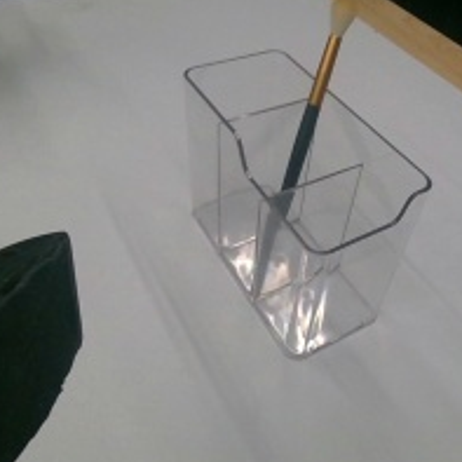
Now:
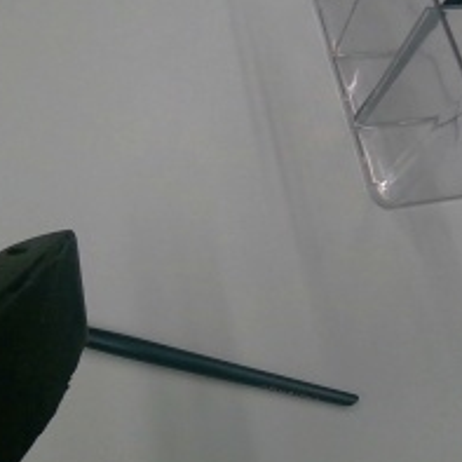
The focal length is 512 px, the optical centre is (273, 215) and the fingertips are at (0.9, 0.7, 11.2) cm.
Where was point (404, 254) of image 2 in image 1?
[330, 393]
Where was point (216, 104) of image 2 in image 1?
[132, 321]
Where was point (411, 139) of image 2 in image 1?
[302, 295]
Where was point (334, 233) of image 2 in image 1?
[263, 397]
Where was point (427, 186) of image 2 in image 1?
[329, 328]
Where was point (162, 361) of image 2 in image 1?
out of view
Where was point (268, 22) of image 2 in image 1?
[160, 242]
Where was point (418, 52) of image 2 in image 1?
[281, 229]
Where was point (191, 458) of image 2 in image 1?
out of view
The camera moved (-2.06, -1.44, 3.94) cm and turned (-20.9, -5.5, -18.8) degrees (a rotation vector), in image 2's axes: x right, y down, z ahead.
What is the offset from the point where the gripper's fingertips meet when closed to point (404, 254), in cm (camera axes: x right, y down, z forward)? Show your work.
Match in image 1: (330, 393)
Lens distortion: small
With the camera's turn undone = (330, 393) rotated by (20.9, 5.5, 18.8) degrees = (347, 220)
Shift in x = 347 − 404 = -57 px
Pixels from centre = 347 − 273 = 74 px
Depth = (focal length × move right − pixels from centre × move ahead) ÷ shift = (512 × (-2.06) − 74 × 3.94) ÷ (-57) = (-1054.72 − 291.56) ÷ (-57) = -1346.28 ÷ (-57) = 23.6 cm
Right of the camera = (x − centre x) × depth ÷ focal length = (404 − 273) × 23.6 ÷ 512 = 6.0 cm
Down from the camera = (y − centre y) × depth ÷ focal length = (254 − 215) × 23.6 ÷ 512 = 1.8 cm
From the fingertips = (right, down, depth) − fingertips = (6.0, 1.8, 23.6) − (0.9, 0.7, 11.2) = (5.1, 1.1, 12.4) cm
Between the fingers? no
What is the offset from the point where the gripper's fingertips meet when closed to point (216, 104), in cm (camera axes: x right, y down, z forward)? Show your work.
Match in image 1: (132, 321)
Lens distortion: small
With the camera's turn undone = (132, 321) rotated by (20.9, 5.5, 18.8) degrees = (187, 92)
Shift in x = 187 − 216 = -29 px
Pixels from centre = 187 − 273 = -86 px
Depth = (focal length × move right − pixels from centre × move ahead) ÷ shift = (512 × (-2.06) − (-86) × 3.94) ÷ (-29) = (-1054.72 − (-338.84)) ÷ (-29) = -715.88 ÷ (-29) = 24.7 cm
Right of the camera = (x − centre x) × depth ÷ focal length = (216 − 273) × 24.7 ÷ 512 = -2.7 cm
Down from the camera = (y − centre y) × depth ÷ focal length = (104 − 215) × 24.7 ÷ 512 = -5.4 cm
From the fingertips = (right, down, depth) − fingertips = (-2.7, -5.4, 24.7) − (0.9, 0.7, 11.2) = (-3.6, -6.1, 13.5) cm
Between the fingers? no
